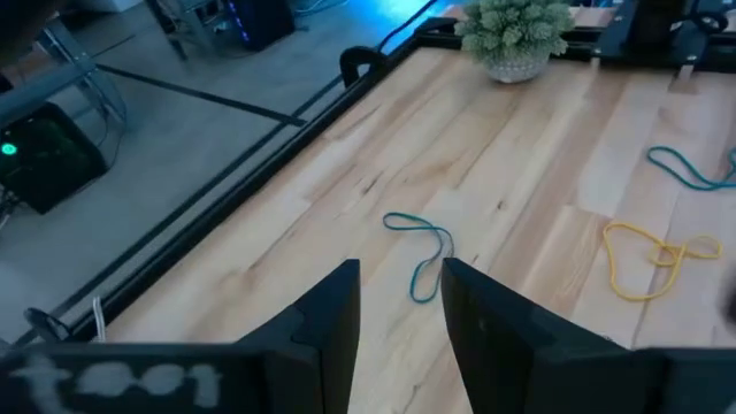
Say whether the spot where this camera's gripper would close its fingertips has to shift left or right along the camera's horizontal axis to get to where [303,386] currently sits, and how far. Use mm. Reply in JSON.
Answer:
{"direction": "left", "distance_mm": 19}

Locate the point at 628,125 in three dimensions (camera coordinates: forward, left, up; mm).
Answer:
(452, -316, 104)

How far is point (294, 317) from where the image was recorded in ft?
0.23

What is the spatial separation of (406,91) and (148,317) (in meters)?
0.49

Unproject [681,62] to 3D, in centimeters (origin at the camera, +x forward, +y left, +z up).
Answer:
(47.9, -40.4, 19.2)

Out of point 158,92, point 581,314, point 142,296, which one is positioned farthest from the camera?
point 158,92

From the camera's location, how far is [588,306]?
312mm

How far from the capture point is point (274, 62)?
10.345 feet

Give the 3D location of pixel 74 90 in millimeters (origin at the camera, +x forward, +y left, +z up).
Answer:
(2806, 2257, 917)

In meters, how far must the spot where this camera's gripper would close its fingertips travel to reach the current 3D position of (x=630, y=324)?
0.28

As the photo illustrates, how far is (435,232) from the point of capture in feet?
1.32

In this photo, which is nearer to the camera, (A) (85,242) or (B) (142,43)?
(A) (85,242)

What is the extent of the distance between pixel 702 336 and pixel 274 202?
0.45m

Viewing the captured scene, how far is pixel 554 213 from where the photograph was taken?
0.39m

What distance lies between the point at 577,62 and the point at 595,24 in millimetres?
119

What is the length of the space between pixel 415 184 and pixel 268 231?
19.0 cm

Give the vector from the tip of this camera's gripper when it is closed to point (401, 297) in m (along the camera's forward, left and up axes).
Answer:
(0.247, -0.020, -0.064)

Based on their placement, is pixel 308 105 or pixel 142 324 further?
pixel 308 105

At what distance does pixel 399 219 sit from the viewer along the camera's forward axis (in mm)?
426

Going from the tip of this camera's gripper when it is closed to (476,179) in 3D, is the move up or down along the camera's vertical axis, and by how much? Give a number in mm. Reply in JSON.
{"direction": "up", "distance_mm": 55}

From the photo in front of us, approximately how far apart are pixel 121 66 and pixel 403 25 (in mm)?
3046

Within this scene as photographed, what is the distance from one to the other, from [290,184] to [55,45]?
3.09m

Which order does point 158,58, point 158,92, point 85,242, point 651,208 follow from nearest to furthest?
point 651,208 → point 85,242 → point 158,92 → point 158,58

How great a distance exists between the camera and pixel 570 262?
1.126 ft

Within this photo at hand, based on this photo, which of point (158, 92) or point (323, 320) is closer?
point (323, 320)

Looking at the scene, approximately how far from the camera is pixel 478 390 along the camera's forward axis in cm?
8.1

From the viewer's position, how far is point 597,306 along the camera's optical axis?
1.018 feet
